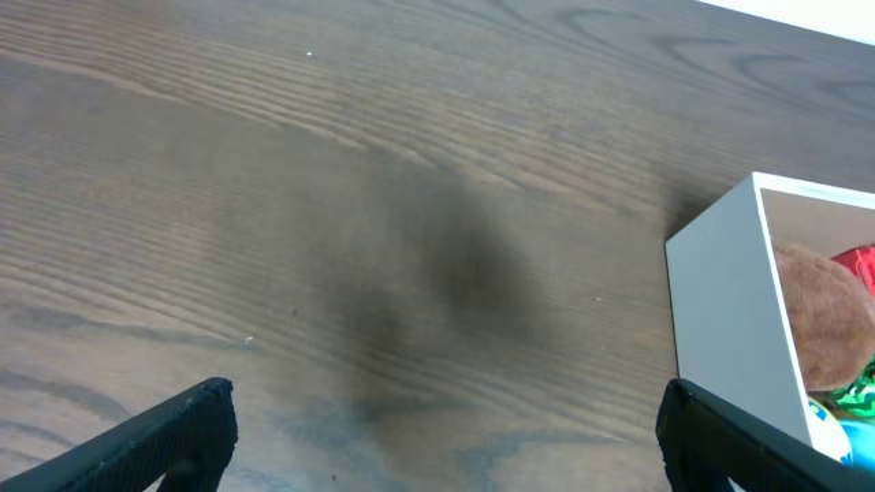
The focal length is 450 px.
How distant is the brown plush toy from the gripper fingertips?
A: 1286 mm
B: 615 mm
C: 141 mm
D: 294 mm
=> D
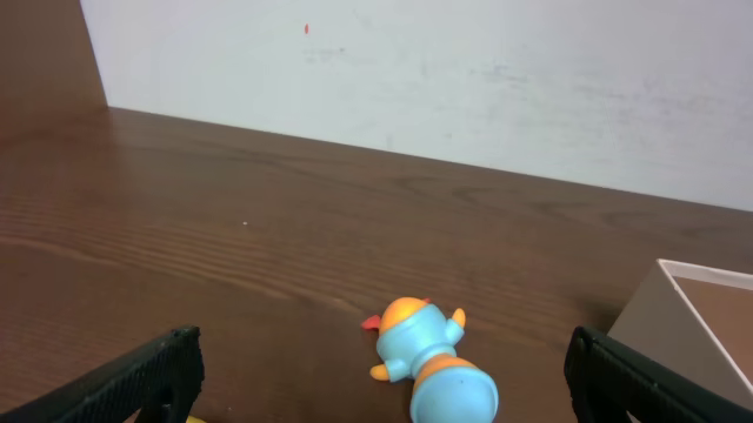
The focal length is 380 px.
How distant is the blue toy from the gripper fingertips?
A: 73 mm
B: 149 mm
C: 36 mm
=> B
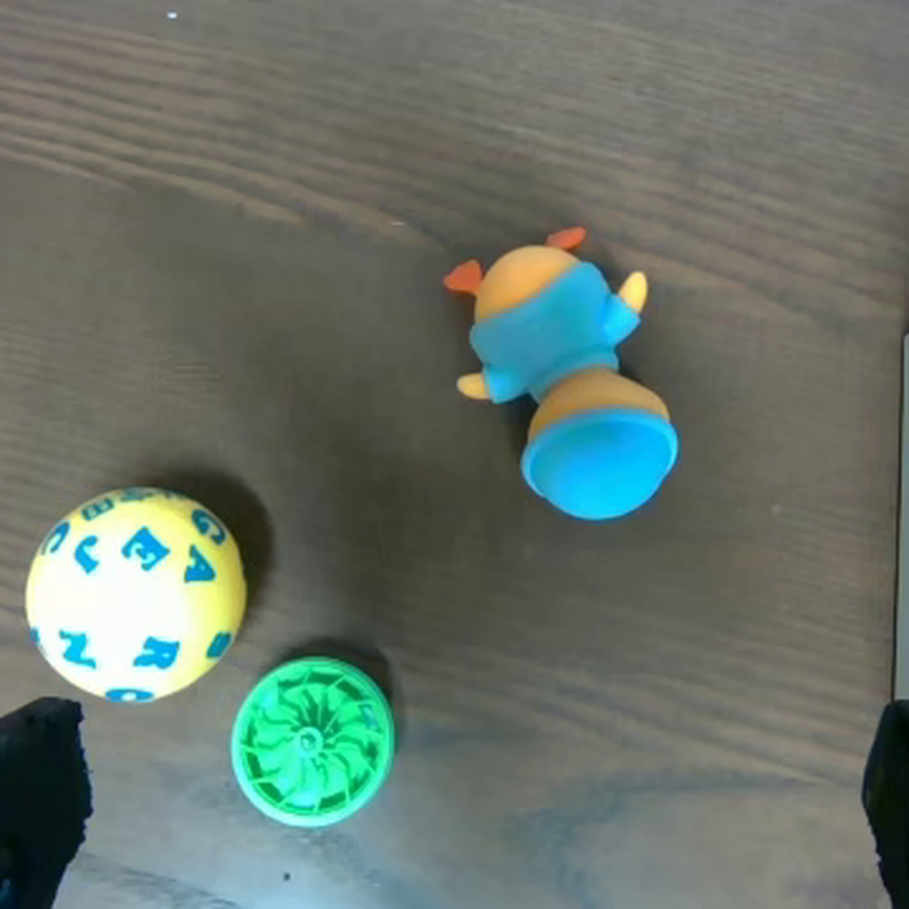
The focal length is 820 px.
How distant is the yellow lettered ball from the gripper fingertips?
A: 168 mm
B: 100 mm
=> A
